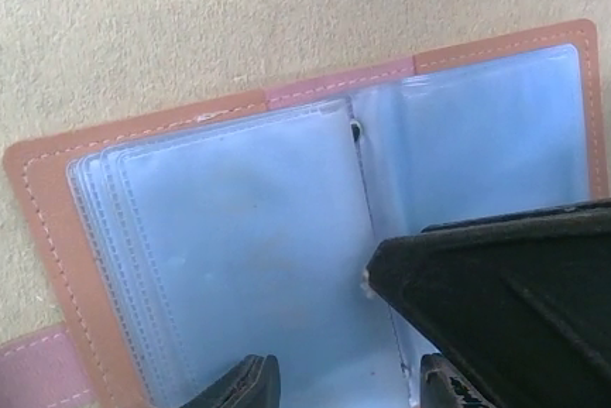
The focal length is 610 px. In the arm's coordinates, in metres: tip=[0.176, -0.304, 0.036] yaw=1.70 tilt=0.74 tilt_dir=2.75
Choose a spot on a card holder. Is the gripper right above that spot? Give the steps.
Card holder: pixel (308, 246)
Spot straight below the gripper: (313, 337)
Offset right in the image ≈ -0.002 m
Offset up in the image ≈ 0.025 m
Image right, in the arm's axes = (cos(yaw), sin(yaw)) = (cos(1.70), sin(1.70)) = (-0.129, 0.992)
Image up, in the arm's axes = (-sin(yaw), cos(yaw)) = (-0.992, -0.129)
Move = offset right × image right + offset up × image up = -0.002 × (-0.129, 0.992) + 0.025 × (-0.992, -0.129) = (-0.025, -0.005) m
New position = tip + move = (0.176, -0.304) + (-0.025, -0.005) = (0.151, -0.309) m
Length of the move = √((-0.025)² + (-0.005)²) = 0.025 m
Lined up (within 0.02 m)? 0.025 ≥ 0.02, so no
